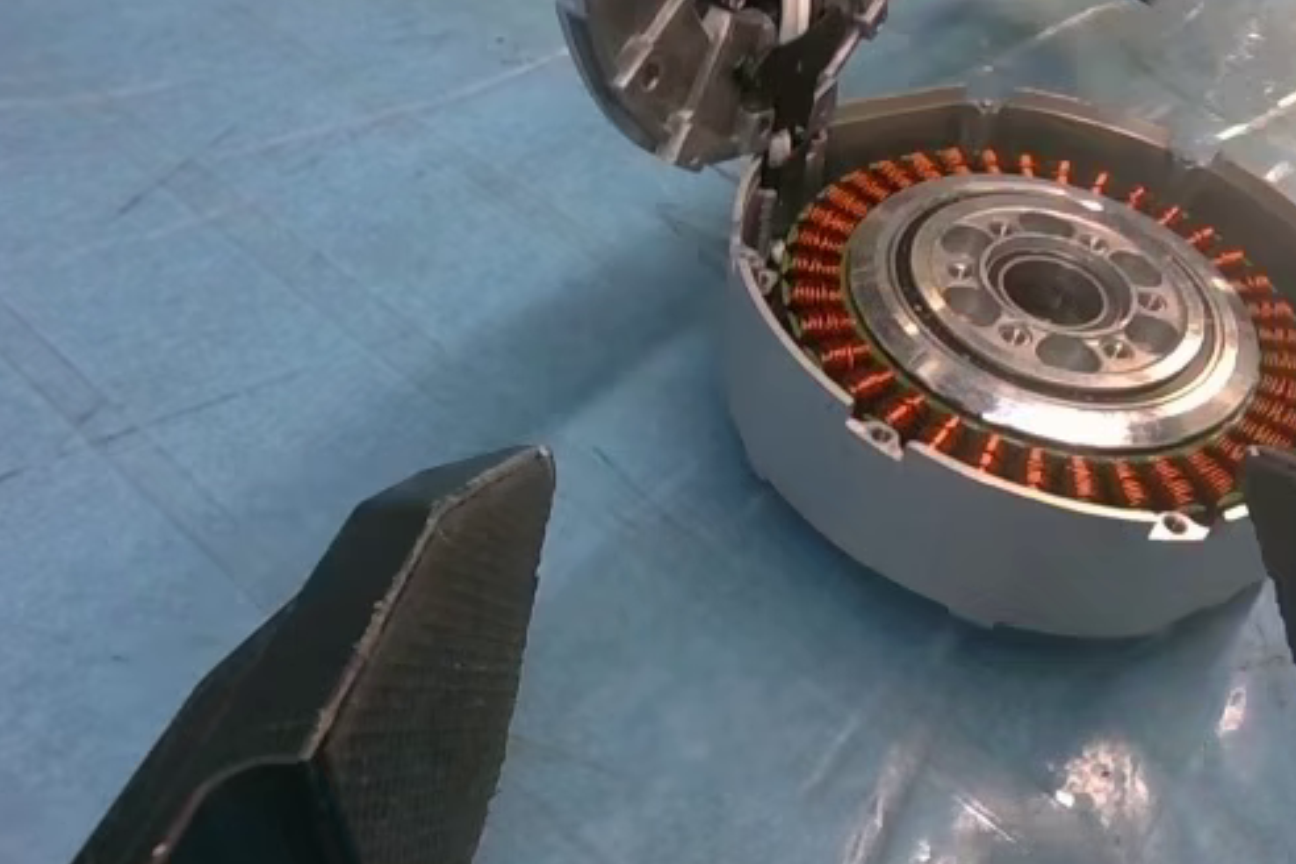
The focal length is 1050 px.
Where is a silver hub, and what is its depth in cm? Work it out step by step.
Location: (1036, 301)
Edge pixels: (848, 262), (1257, 364)
Size in the image = sqrt((1257 - 848)**2 + (364 - 262)**2) = 422 px
Actual size ~ 5.8 cm
Distance = focal length * actual size / size in the image = 1050 * 5.8 / 422 = 14.4 cm
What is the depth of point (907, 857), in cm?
12.2
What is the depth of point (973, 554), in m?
0.122
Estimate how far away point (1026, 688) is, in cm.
13.7
